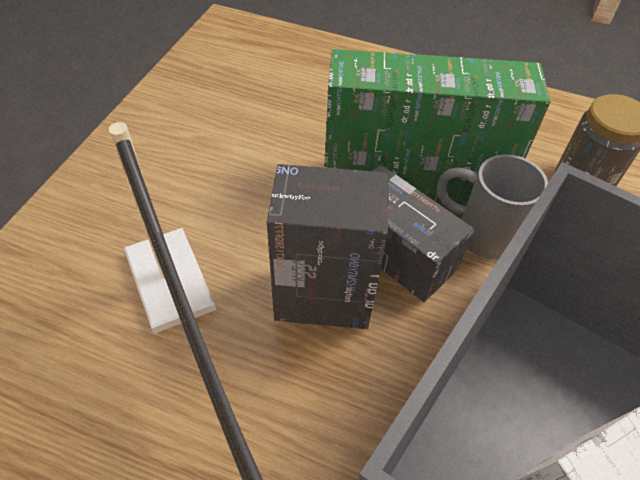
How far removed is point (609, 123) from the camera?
0.587 m

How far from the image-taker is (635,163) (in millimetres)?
704

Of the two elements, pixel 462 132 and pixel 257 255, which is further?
pixel 257 255

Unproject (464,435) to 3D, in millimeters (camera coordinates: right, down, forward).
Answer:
(126, 170, 492)

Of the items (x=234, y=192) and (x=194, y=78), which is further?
(x=194, y=78)

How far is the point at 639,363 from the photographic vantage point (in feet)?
1.763

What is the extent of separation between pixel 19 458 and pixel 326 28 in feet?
5.840

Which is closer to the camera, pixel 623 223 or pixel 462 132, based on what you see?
pixel 623 223

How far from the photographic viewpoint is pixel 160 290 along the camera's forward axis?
557 millimetres

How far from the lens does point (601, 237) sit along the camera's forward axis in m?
0.475

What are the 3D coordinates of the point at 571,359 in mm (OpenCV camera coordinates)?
(239, 114, 538)

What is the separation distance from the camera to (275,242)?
1.485ft

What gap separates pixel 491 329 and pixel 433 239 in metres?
0.109

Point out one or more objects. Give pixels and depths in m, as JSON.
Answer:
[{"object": "box", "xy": [421, 239], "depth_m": 0.533}]

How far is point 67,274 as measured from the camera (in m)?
0.583

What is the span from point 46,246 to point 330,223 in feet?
1.133

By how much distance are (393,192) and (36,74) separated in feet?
5.304

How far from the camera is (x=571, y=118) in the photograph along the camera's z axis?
752mm
